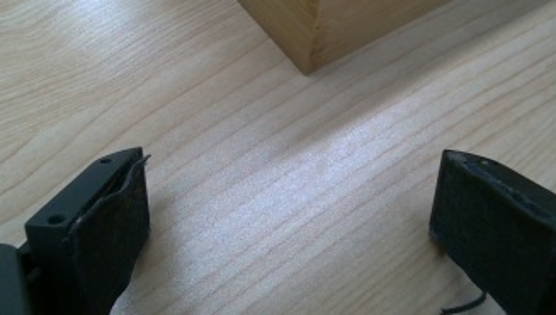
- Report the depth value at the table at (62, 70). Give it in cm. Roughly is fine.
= 12
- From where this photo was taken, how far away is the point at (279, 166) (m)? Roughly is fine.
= 0.11
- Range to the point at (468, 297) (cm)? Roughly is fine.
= 10
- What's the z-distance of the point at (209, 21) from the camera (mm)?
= 136
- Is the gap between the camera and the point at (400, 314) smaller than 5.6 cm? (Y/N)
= N
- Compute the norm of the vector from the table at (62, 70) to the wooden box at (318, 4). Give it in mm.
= 89
